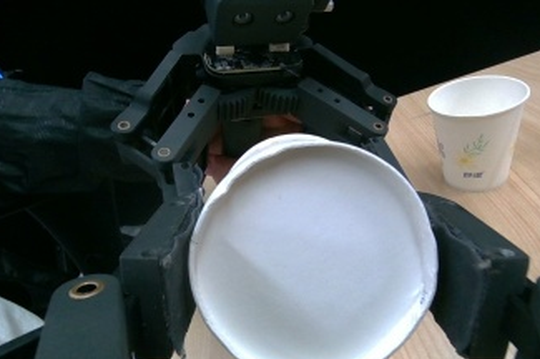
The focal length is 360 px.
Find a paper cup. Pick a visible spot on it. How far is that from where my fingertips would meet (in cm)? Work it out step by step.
Where the fingertips would meet: at (304, 226), depth ~ 11.2 cm
Paper cup: at (313, 246), depth ~ 8.0 cm
Ahead = object depth - fingertip depth = 8.0 - 11.2 = -3.2 cm
Right of the fingertips ~ -0.1 cm
Down from the fingertips ~ 0.2 cm
Straight-line distance = sqrt(ahead**2 + right**2 + down**2) = sqrt((-3.2)**2 + (-0.1)**2 + 0.2**2) = 3.2 cm
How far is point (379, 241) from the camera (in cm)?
8.0
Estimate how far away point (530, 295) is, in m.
0.07
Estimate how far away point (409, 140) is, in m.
0.41
